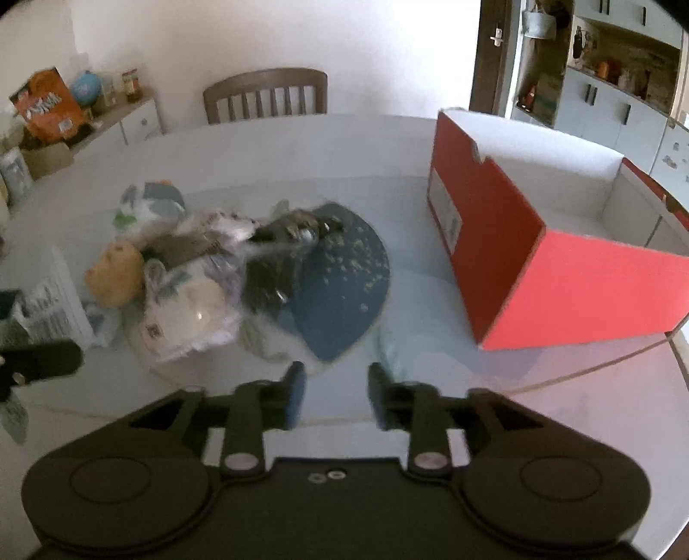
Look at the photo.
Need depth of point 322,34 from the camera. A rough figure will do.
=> 89 centimeters
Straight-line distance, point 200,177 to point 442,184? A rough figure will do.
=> 32 centimeters
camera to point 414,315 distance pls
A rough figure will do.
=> 24 centimeters
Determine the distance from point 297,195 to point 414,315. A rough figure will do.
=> 21 centimeters
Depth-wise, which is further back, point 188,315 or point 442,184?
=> point 442,184
